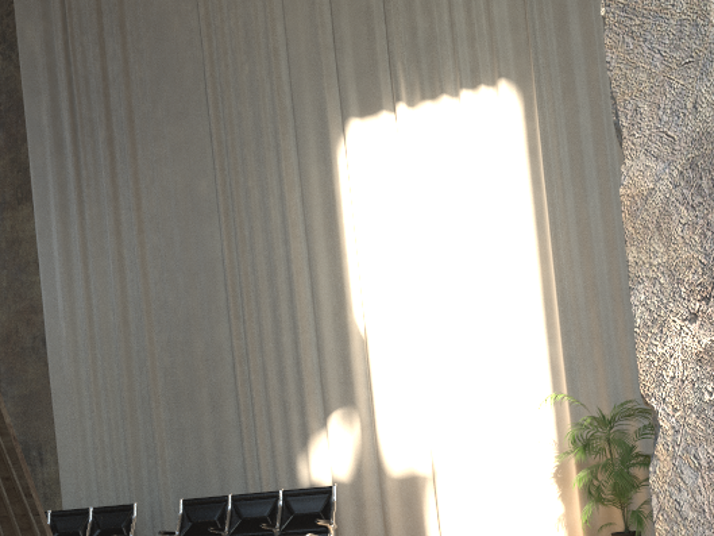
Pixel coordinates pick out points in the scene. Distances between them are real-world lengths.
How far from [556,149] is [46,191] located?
6.07 m

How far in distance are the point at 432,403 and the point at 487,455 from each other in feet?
2.43

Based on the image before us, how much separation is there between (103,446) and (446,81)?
5.50m

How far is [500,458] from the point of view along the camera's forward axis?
11260 mm

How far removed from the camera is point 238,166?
12895 millimetres

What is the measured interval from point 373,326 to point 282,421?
1.45 meters

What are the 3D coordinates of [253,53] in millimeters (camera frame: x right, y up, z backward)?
(-1098, 2201, -12876)

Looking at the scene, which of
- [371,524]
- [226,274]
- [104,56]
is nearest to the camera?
[371,524]

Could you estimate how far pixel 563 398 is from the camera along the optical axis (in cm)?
1111

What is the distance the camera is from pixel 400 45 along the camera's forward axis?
12.2 metres

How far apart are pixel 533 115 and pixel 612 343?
2251 millimetres

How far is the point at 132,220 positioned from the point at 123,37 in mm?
2040

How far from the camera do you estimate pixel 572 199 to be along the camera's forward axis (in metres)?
11.3

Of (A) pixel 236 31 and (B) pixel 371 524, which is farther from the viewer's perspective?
(A) pixel 236 31

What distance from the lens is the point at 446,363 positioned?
11.7 meters

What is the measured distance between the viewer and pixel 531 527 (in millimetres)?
11087

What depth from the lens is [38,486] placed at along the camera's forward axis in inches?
549

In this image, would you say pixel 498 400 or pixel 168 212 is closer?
pixel 498 400

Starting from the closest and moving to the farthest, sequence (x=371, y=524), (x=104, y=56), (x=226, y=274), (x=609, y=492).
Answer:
1. (x=609, y=492)
2. (x=371, y=524)
3. (x=226, y=274)
4. (x=104, y=56)

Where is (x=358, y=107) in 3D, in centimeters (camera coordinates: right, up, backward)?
(0, 157, -1231)

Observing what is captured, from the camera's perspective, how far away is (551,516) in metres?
11.0

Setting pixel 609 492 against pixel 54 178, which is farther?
pixel 54 178

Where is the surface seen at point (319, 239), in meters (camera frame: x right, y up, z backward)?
(-0.39, 0.28, -12.35)
